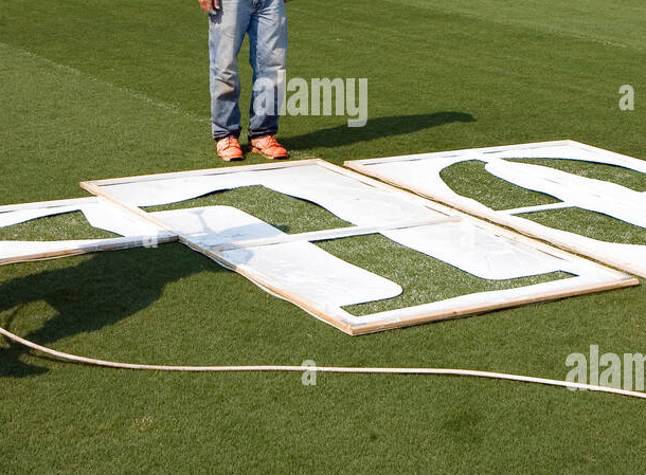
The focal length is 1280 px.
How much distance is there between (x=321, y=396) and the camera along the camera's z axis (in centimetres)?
470

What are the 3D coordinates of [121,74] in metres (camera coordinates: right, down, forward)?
(-1.60, -1.29, 10.10)

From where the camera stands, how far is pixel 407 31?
12654 millimetres

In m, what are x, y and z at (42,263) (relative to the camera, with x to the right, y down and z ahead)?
(-1.32, 0.12, 6.03)

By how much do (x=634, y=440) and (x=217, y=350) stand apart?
5.32 ft

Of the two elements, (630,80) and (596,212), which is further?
(630,80)

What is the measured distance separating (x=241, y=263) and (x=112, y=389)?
144cm

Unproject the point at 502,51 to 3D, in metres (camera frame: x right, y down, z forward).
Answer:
(1.65, -1.71, 11.72)

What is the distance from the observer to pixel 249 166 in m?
7.82

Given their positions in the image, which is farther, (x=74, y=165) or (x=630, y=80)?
(x=630, y=80)

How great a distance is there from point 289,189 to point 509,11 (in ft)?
23.9

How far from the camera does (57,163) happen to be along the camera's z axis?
7683mm

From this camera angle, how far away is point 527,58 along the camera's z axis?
11.4m

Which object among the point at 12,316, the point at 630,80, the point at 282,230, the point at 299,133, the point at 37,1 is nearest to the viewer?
the point at 12,316

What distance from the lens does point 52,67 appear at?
33.7 ft

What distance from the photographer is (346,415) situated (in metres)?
4.56

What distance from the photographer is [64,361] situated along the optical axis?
16.2 feet

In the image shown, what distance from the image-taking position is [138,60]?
1062cm

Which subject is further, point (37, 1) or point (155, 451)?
point (37, 1)

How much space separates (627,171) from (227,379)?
389cm

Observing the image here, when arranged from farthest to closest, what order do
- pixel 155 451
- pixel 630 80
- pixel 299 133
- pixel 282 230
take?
pixel 630 80
pixel 299 133
pixel 282 230
pixel 155 451

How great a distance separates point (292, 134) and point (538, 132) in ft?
5.59

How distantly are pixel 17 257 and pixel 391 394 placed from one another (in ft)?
7.12
